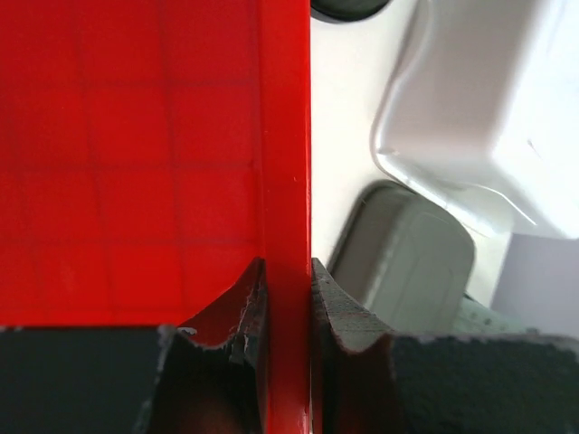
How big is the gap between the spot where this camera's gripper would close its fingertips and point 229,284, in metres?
0.047

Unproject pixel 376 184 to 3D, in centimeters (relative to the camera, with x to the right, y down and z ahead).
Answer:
(11.3, -4.6, 46.1)

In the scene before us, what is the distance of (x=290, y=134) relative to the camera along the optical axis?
3.91 inches

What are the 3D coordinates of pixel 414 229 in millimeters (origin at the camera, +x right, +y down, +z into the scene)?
(150, 10, 426)

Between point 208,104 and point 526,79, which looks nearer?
point 208,104

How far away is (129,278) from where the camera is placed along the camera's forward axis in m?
0.182

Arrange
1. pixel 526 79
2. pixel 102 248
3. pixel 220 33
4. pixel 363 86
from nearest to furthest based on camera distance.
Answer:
1. pixel 220 33
2. pixel 102 248
3. pixel 526 79
4. pixel 363 86

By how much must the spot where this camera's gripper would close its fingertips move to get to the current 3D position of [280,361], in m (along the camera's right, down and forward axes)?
(-0.003, 0.027, -0.036)

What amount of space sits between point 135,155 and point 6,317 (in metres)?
0.115

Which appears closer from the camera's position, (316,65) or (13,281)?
(13,281)

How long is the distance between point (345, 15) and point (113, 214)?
0.321 meters

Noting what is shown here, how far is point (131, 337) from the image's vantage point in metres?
0.034

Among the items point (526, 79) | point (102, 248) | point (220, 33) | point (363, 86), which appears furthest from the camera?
point (363, 86)

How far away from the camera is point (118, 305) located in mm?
186

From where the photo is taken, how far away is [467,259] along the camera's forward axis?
0.520 meters

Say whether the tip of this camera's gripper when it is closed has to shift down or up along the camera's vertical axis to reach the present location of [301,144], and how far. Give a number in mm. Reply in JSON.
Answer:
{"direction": "up", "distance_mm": 39}

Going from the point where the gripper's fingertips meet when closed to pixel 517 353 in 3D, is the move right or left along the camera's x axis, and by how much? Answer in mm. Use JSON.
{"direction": "right", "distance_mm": 21}

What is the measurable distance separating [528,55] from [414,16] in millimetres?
152

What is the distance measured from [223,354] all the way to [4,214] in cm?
18.6

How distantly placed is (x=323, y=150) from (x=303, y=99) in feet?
1.013

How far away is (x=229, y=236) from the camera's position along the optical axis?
177 mm

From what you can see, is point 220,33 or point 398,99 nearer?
point 220,33

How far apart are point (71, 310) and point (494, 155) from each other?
37.7cm

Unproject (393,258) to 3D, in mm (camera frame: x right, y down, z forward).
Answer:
(120, 44, 412)

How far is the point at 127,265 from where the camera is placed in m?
0.180

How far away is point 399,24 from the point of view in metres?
0.433

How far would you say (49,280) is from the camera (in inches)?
7.18
